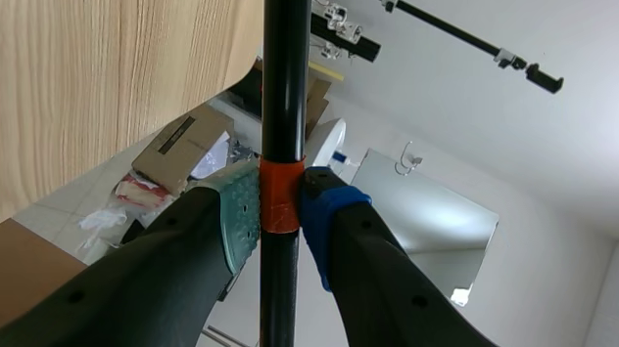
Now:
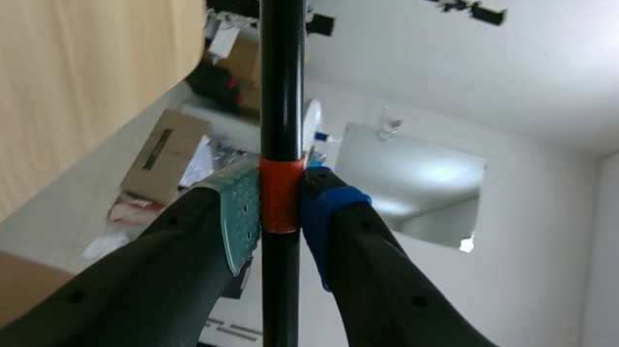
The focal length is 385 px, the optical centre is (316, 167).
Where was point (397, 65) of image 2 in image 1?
[430, 104]
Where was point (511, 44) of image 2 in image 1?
[551, 108]
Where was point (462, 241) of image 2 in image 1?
[456, 291]
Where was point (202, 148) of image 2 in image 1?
[220, 143]
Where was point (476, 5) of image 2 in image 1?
[534, 67]
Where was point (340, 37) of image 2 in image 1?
[381, 65]
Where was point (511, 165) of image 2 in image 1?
[523, 227]
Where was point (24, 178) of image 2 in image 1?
[47, 173]
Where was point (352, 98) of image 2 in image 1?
[377, 125]
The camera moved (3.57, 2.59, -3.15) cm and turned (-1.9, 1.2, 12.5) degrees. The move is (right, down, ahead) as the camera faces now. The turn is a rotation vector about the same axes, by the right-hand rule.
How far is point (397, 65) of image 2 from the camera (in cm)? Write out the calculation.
Match in image 1: (430, 104)
Lens distortion: small
Corrected for the turn = (430, 104) rotated by (1.9, -1.2, -12.5) degrees = (404, 69)
Parallax in x = 404 − 397 = 7 px, too small to triangulate
Depth ≈ 211.9 cm
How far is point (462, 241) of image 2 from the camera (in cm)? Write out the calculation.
Match in image 1: (456, 291)
Lens distortion: small
Corrected for the turn = (456, 291) rotated by (1.9, -1.2, -12.5) degrees = (468, 245)
Parallax in x = 468 − 462 = 6 px, too small to triangulate
Depth ≈ 235.5 cm
